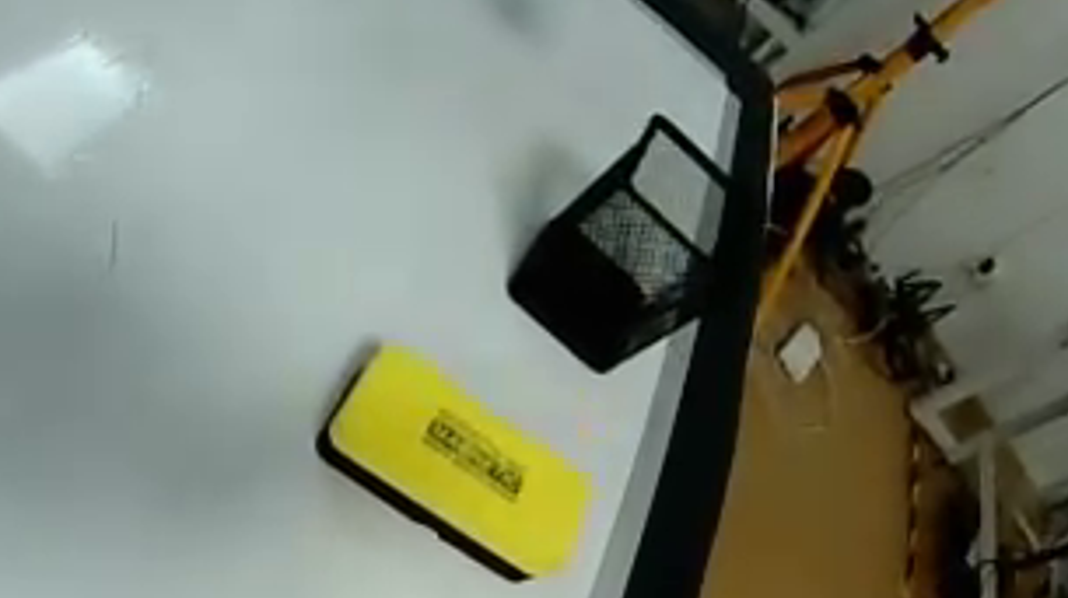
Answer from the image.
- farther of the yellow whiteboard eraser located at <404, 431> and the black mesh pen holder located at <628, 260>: the black mesh pen holder
